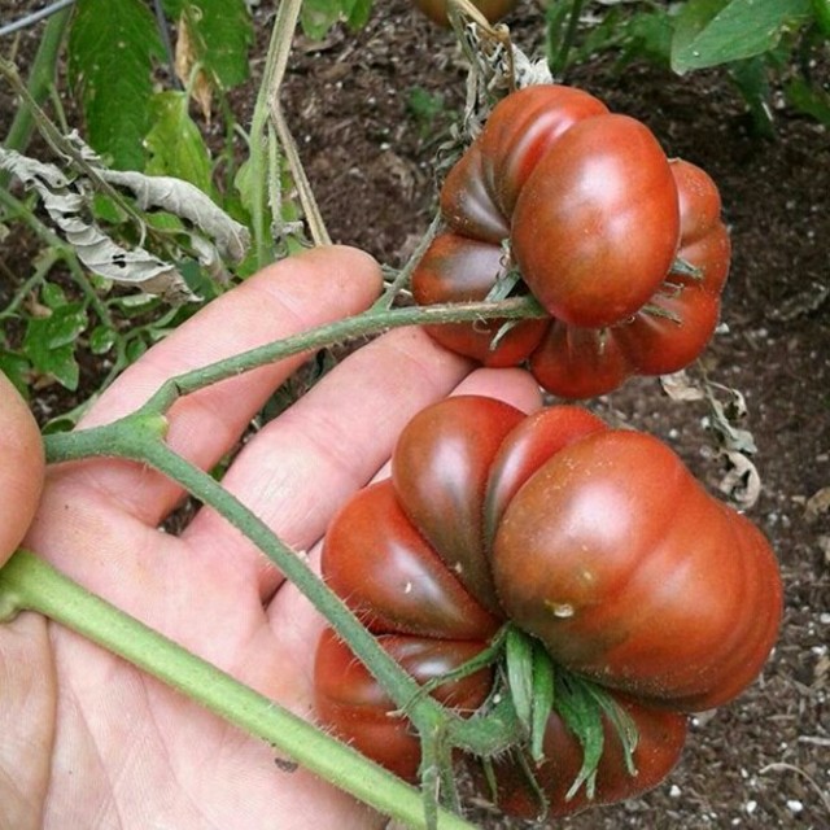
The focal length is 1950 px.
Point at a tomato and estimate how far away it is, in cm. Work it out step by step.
Position in the image: (549, 579)
Edges: (323, 551), (778, 617)
Span in pixels = sqrt((778 - 323)^2 + (617 - 551)^2) = 460 px
Physical span ≈ 9.7 cm
Distance = focal length * physical span / span in pixels = 1950 * 9.7 / 460 = 41.1 cm
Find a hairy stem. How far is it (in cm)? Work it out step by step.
Position in the image: (339, 335)
Edges: (148, 401), (533, 300)
Span in pixels = sqrt((533 - 148)^2 + (401 - 300)^2) = 398 px
Physical span ≈ 8.9 cm
Distance = focal length * physical span / span in pixels = 1950 * 8.9 / 398 = 43.6 cm
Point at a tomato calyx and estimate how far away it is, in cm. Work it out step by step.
Position in the image: (566, 704)
Edges: (505, 637), (630, 776)
Span in pixels = sqrt((630 - 505)^2 + (776 - 637)^2) = 187 px
Physical span ≈ 3.9 cm
Distance = focal length * physical span / span in pixels = 1950 * 3.9 / 187 = 40.7 cm
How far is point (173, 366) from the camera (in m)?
0.485
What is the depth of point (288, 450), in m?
0.491
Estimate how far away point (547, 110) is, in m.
0.448
